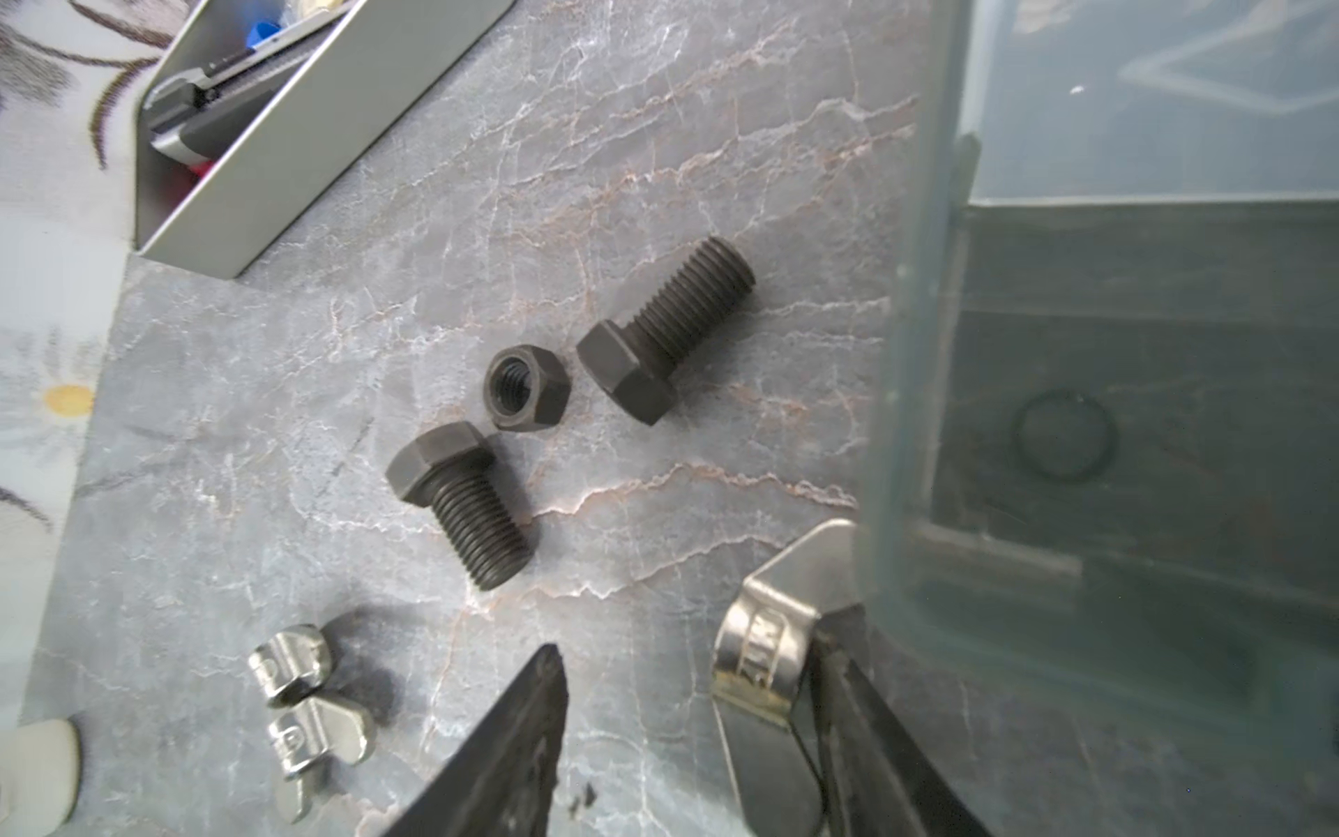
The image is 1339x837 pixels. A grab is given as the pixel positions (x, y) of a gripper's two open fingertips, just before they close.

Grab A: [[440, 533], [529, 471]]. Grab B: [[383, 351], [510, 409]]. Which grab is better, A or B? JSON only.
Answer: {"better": "A", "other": "slips"}

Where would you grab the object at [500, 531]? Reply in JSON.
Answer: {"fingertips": [[432, 539], [537, 474]]}

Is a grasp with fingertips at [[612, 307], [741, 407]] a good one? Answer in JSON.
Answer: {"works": true}

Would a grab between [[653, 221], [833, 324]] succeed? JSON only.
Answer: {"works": true}

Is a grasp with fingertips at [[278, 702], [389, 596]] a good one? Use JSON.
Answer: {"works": true}

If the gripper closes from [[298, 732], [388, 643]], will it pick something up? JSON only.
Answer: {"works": true}

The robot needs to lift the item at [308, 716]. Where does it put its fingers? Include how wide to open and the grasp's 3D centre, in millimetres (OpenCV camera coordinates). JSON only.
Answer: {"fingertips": [[301, 587], [379, 827]], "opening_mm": 77, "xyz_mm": [-113, 89, 152]}

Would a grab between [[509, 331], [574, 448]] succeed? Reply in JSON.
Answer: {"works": true}

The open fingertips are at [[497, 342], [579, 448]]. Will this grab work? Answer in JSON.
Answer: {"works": true}

